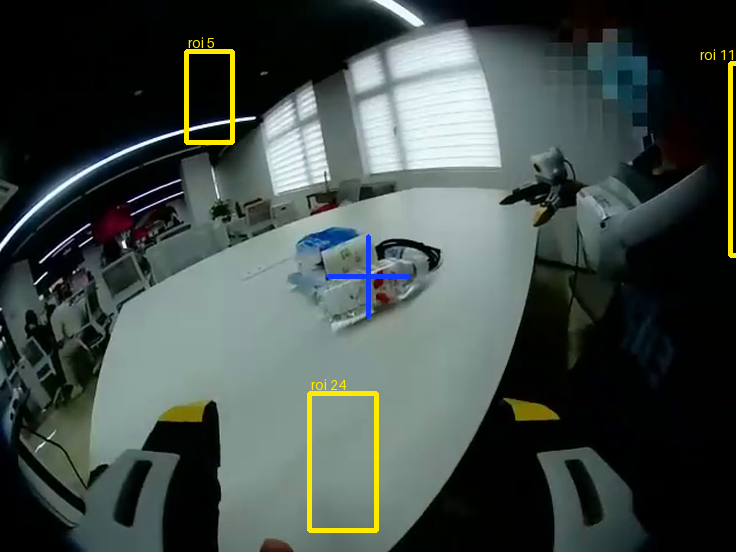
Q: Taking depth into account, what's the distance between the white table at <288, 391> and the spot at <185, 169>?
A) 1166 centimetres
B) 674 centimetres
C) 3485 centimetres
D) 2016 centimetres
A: B
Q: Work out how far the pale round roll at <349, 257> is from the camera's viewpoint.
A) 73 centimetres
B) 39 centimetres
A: B
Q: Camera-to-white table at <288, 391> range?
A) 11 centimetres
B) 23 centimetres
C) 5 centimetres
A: B
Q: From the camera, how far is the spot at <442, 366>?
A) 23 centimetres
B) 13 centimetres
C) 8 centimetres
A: A
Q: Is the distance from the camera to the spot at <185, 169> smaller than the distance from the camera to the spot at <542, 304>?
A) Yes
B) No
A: B
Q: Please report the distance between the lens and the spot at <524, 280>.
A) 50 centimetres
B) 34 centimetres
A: B
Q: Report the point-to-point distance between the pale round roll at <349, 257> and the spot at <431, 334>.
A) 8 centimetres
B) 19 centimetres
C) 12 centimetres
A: B
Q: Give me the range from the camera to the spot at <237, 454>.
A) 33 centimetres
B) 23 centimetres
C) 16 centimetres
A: C
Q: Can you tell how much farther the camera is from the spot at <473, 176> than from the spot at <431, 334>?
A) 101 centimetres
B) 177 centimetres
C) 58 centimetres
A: B
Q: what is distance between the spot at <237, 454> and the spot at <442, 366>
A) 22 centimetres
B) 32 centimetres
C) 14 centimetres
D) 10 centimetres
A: A
